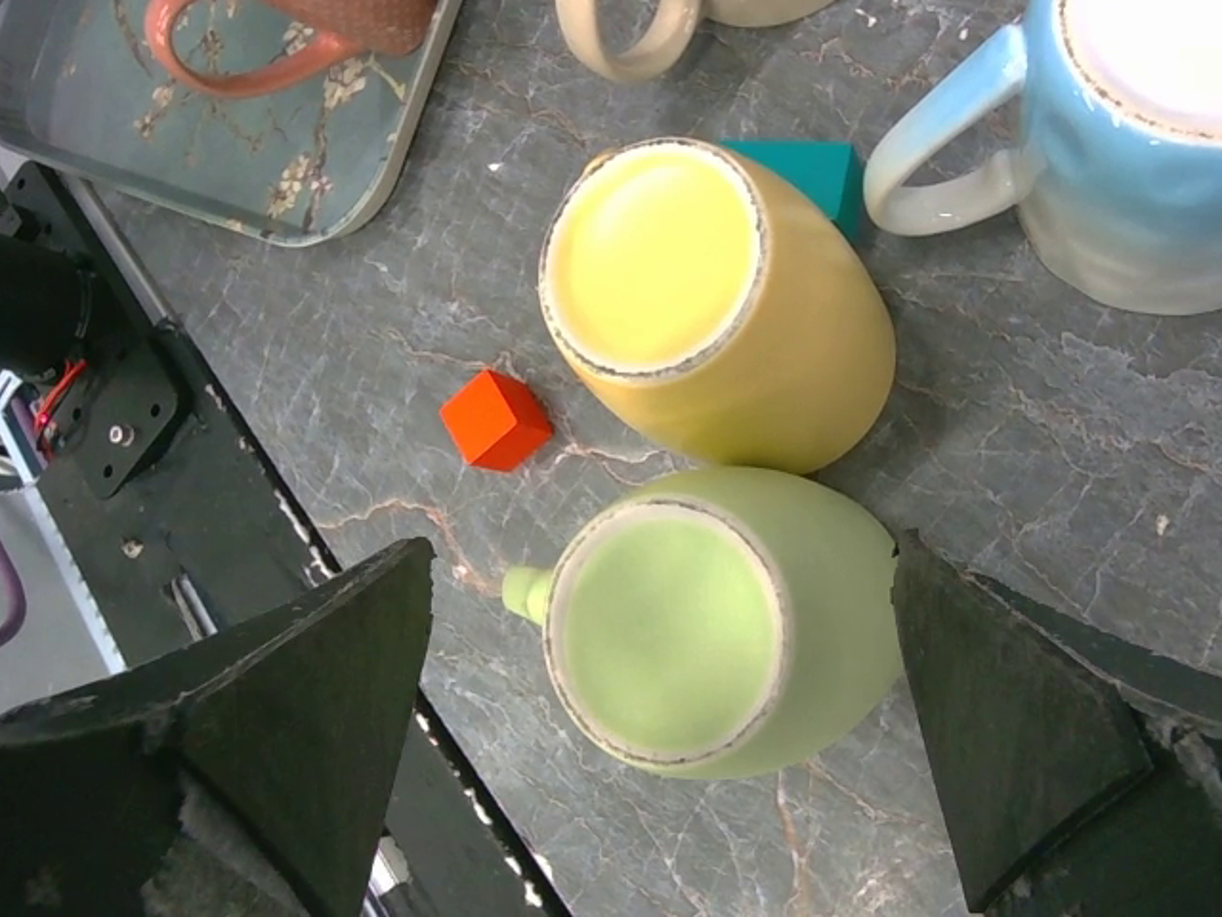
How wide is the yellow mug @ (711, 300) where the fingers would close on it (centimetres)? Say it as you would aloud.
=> seven centimetres
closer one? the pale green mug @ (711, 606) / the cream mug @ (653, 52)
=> the pale green mug
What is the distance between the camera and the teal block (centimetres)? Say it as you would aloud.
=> twenty-five centimetres
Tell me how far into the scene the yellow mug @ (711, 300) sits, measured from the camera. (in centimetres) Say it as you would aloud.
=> eighteen centimetres
